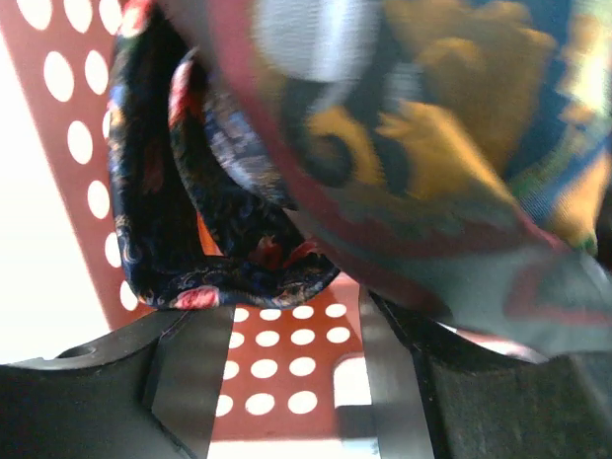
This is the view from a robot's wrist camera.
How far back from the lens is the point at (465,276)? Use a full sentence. The distance between the lens and the point at (465,276) is 9.9 centimetres.
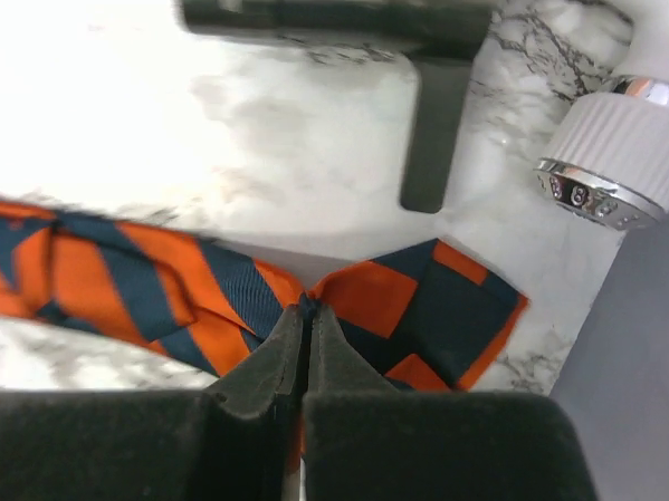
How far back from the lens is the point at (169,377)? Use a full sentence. The distance between the lens and the point at (169,377) is 20.8 centimetres.
